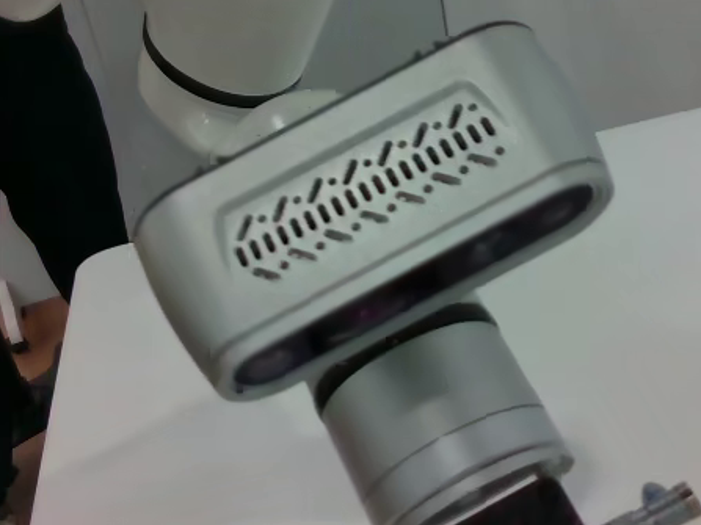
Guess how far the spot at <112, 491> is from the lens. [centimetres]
48.5
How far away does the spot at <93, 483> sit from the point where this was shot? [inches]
19.5
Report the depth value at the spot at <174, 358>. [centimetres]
58.5
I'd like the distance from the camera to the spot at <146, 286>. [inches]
26.6
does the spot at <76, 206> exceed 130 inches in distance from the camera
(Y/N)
N.
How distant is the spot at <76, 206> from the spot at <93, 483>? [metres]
1.025
